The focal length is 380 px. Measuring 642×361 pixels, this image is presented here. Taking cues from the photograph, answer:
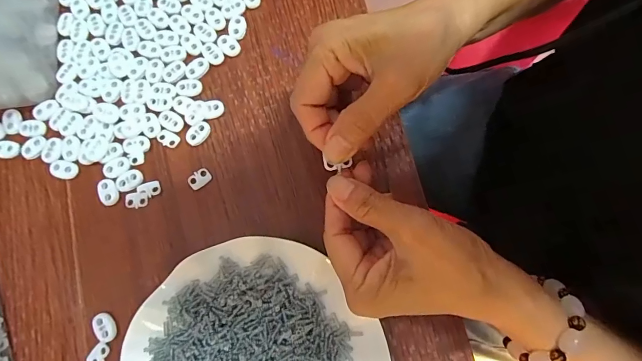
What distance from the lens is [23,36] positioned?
347 millimetres

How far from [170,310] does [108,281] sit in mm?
66

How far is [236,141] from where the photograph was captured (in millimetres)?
328

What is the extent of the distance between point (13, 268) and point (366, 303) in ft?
0.999

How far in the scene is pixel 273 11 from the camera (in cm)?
35.3

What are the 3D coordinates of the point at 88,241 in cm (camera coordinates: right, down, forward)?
(-19.1, 5.0, 31.5)

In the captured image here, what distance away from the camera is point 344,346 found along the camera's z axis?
279 millimetres

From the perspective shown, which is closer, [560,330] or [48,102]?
[560,330]

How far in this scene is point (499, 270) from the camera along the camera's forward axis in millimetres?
206

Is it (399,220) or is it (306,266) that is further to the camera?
(306,266)

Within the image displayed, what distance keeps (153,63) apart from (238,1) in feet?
0.310

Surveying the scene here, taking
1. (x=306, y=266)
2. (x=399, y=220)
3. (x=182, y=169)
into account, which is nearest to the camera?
(x=399, y=220)

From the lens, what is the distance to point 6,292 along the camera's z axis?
0.318 metres

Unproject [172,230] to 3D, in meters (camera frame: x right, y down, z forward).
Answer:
(-0.122, 0.041, 0.315)

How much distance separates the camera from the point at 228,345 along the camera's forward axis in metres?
0.279

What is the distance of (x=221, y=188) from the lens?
1.055 feet

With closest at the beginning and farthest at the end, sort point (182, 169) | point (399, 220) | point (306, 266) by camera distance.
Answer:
point (399, 220) → point (306, 266) → point (182, 169)

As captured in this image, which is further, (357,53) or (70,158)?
(70,158)

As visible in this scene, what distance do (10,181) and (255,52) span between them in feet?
0.792

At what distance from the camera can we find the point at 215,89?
13.32 inches

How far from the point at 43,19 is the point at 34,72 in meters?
0.054

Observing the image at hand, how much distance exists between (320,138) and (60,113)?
0.810ft

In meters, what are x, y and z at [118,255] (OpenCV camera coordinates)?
(-0.166, 0.062, 0.313)
